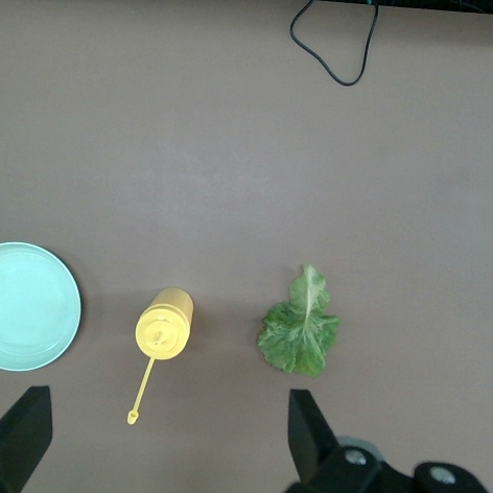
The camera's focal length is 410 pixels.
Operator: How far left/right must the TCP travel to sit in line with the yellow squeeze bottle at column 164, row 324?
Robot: 28 mm to the left
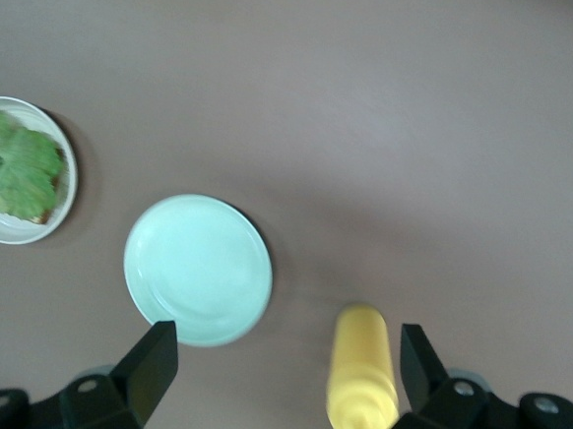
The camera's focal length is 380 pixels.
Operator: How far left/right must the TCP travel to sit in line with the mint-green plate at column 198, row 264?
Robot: 145 mm to the left
